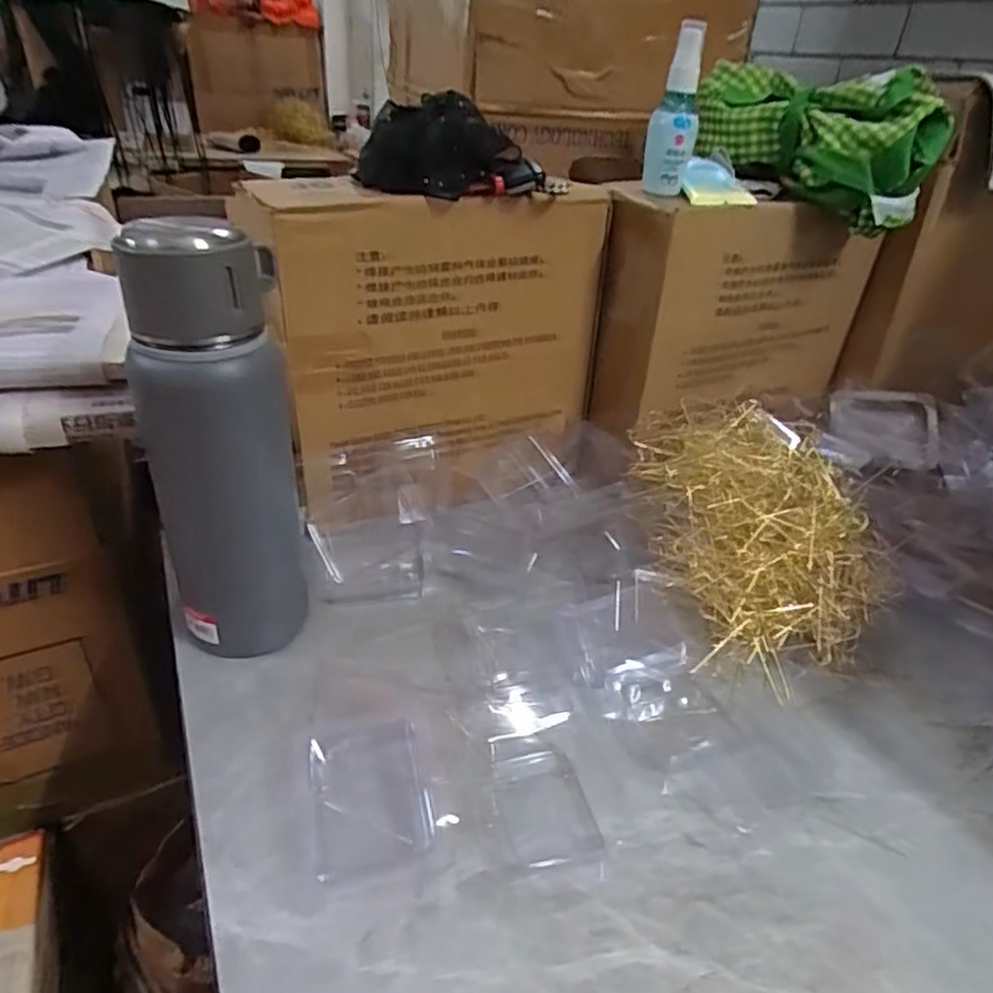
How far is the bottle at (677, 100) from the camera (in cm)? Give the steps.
Opposite edges: (695, 19), (659, 196)
Actual size ≈ 14.3 cm
Size in the image = sqrt((695 - 659)^2 + (196 - 19)^2) = 181 px
Focal length ≈ 670 px
Distance = focal length * actual size / size in the image = 670 * 14.3 / 181 = 52.9 cm
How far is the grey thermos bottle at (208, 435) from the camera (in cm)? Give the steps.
Opposite edges: (186, 218), (241, 657)
Actual size ≈ 26.9 cm
Size in the image = sqrt((241 - 186)^2 + (657 - 218)^2) = 442 px
Distance = focal length * actual size / size in the image = 670 * 26.9 / 442 = 40.8 cm
